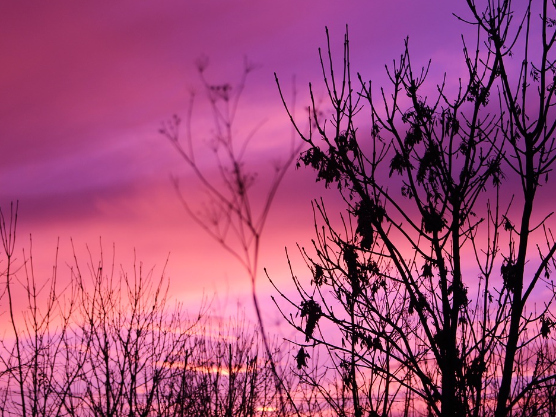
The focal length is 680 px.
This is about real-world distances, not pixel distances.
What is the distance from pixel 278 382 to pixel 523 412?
418 cm

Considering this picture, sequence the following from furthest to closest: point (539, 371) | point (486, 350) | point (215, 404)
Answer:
point (215, 404)
point (539, 371)
point (486, 350)

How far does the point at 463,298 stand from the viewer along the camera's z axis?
707 centimetres

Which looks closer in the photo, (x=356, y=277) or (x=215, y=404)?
(x=356, y=277)

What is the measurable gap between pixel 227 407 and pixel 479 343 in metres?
13.8

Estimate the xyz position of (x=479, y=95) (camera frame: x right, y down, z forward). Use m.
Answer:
(2.23, -1.25, 7.48)

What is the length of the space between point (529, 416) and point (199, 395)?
1412 centimetres

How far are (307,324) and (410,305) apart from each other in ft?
3.83

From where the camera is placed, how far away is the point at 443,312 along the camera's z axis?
7.15m

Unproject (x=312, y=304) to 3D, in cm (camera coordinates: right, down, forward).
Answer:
(37, 103, 729)

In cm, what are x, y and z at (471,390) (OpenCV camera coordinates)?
(205, 193, 713)

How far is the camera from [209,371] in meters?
20.5

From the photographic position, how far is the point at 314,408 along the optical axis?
15.8 m

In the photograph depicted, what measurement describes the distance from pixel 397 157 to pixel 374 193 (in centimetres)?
47

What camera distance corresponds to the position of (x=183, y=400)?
19.9m

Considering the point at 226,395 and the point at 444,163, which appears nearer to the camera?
the point at 444,163

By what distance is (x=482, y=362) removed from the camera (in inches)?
280

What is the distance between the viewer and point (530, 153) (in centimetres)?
744

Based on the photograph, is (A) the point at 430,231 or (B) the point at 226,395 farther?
(B) the point at 226,395

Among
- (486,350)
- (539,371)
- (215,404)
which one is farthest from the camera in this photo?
(215,404)

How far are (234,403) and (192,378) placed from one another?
159cm

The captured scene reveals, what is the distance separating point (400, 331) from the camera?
6944 millimetres

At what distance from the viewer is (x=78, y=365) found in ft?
62.8
